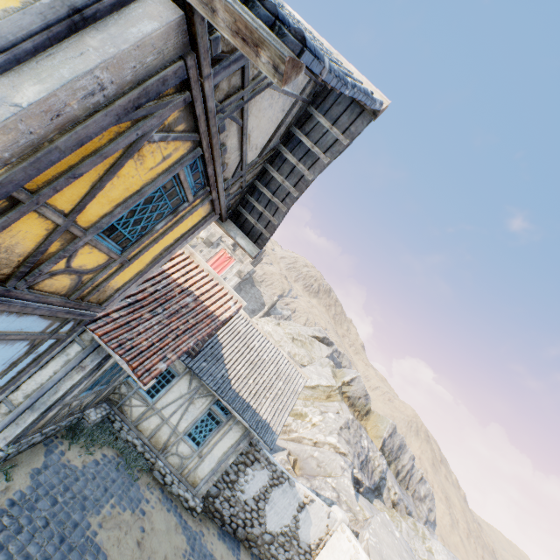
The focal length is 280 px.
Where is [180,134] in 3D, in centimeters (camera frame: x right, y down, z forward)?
(-117, -171, 329)

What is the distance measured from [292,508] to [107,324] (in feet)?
36.0

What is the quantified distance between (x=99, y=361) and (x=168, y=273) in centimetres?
289

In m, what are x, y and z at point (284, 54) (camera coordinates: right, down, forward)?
(0.03, -1.45, 1.80)

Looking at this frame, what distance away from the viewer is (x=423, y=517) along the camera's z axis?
29.3 metres

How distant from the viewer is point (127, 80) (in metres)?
2.36

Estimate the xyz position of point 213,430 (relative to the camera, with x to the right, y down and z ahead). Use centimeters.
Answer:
(-256, 573, 1070)

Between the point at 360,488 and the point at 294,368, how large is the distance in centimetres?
1583

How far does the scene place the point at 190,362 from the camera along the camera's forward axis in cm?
1073

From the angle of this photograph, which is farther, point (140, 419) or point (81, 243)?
point (140, 419)

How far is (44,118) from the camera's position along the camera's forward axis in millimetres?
2098

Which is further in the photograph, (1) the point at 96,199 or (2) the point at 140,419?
(2) the point at 140,419

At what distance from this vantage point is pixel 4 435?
598 centimetres

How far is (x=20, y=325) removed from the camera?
3.62 metres

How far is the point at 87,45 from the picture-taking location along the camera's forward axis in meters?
2.12

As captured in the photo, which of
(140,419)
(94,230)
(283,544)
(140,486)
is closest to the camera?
(94,230)

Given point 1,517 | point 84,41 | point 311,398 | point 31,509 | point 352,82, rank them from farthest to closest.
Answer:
1. point 311,398
2. point 31,509
3. point 1,517
4. point 352,82
5. point 84,41

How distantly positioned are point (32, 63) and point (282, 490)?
46.3ft

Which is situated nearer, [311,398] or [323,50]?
[323,50]

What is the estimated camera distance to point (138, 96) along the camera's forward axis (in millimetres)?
2492

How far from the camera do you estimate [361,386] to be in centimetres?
3419

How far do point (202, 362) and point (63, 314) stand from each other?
24.4ft

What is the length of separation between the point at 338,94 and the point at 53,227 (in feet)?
16.0
